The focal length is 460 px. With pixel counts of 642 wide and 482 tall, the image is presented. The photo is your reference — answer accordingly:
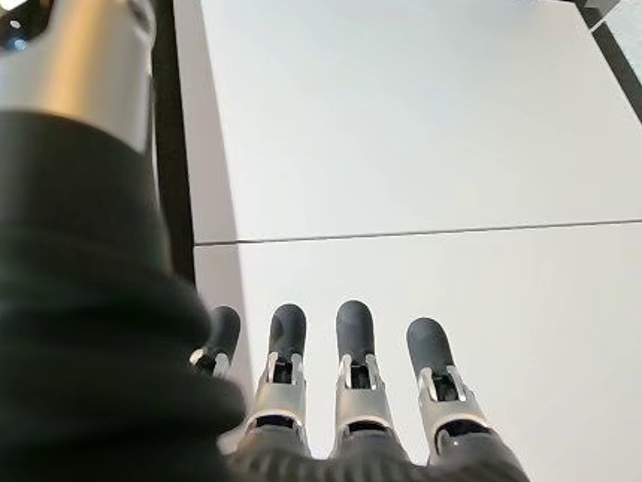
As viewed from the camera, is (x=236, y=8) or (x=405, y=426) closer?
(x=405, y=426)

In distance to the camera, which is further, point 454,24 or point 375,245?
point 454,24

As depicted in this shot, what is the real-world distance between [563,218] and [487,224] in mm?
107

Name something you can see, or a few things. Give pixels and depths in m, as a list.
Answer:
- cabinet doors (427, 120): 0.575 m

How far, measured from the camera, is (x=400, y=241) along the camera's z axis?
1.604 ft

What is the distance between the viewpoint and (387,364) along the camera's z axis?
427 millimetres

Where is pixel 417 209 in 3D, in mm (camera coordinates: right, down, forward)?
(106, -35, 513)

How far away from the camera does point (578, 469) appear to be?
43.6 centimetres

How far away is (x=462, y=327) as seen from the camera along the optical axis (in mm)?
465

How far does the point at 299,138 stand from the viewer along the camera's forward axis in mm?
508

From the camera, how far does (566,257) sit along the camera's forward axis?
1.781 ft

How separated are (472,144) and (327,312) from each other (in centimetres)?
29.9

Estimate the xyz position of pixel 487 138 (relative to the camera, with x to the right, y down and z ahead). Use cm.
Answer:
(21.0, -13.0, 59.2)

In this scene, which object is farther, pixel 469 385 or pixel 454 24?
pixel 454 24

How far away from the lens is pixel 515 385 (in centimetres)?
45.5

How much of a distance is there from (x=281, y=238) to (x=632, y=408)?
0.385 meters

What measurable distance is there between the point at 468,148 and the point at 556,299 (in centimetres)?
19.9

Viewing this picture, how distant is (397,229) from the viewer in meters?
0.495
